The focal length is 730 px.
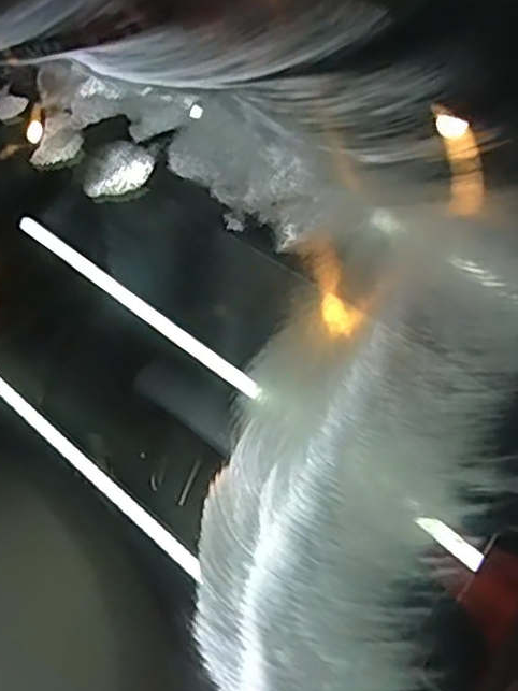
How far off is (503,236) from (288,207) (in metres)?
0.071

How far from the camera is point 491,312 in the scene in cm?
22.1

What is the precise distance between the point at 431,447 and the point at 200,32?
0.213 m

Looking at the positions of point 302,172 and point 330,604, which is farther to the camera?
point 302,172

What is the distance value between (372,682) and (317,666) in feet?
0.046

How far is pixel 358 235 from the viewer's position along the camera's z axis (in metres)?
0.244

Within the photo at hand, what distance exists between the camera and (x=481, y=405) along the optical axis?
21.0 cm

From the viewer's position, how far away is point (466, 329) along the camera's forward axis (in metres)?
0.221

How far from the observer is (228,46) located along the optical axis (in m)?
0.307

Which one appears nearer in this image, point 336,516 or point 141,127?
point 336,516

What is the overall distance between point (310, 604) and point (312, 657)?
1.3 centimetres

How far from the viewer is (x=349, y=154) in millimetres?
261

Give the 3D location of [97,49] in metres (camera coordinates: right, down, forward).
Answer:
(-0.077, -0.141, 0.341)

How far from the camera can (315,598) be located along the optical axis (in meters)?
0.200

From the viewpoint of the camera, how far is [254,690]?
195mm

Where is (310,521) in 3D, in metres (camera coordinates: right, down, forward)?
(0.014, 0.049, 0.209)

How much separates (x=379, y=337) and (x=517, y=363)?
0.126ft

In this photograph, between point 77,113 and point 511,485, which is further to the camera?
point 77,113

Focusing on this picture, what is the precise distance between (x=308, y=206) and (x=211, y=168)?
1.80 inches

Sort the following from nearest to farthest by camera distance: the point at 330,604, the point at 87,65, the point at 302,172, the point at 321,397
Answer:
the point at 330,604, the point at 321,397, the point at 302,172, the point at 87,65

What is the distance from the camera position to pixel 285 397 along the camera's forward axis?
0.225 meters

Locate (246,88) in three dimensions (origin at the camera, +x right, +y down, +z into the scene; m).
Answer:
(-0.005, -0.103, 0.292)

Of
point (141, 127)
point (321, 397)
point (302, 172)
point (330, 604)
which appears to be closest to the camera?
point (330, 604)
